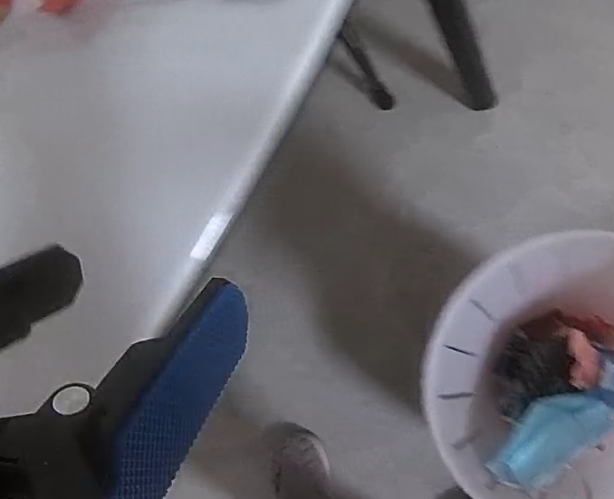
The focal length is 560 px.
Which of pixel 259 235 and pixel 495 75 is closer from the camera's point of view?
pixel 495 75

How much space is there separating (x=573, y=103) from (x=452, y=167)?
26.6 centimetres

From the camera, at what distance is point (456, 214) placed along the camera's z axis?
980 mm

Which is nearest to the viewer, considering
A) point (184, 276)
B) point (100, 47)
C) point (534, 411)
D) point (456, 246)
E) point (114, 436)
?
point (114, 436)

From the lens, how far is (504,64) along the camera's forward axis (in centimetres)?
101.0

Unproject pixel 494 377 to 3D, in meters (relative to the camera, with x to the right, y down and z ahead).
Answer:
(0.196, 0.146, 0.582)

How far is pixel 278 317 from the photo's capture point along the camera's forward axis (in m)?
1.07

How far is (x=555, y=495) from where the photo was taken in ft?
1.41

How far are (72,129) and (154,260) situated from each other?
0.387ft

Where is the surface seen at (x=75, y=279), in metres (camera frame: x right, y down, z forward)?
(-0.066, 0.011, 0.149)

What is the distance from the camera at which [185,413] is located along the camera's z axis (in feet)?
0.33

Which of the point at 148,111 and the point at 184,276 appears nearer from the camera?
the point at 184,276

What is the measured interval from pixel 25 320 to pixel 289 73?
195mm

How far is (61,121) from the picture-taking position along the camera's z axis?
0.34m

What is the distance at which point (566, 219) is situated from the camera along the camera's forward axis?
899 millimetres

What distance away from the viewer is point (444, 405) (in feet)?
1.48

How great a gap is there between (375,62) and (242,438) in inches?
31.90

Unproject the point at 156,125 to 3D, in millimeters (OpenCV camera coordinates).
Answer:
(-88, -65, 305)

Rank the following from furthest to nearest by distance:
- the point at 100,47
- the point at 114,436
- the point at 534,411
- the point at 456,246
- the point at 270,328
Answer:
the point at 270,328, the point at 456,246, the point at 534,411, the point at 100,47, the point at 114,436

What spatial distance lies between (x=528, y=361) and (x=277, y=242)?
2.155 feet

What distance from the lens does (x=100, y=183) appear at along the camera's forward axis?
31.2 centimetres

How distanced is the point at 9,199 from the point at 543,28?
1032mm

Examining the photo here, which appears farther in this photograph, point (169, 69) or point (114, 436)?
point (169, 69)
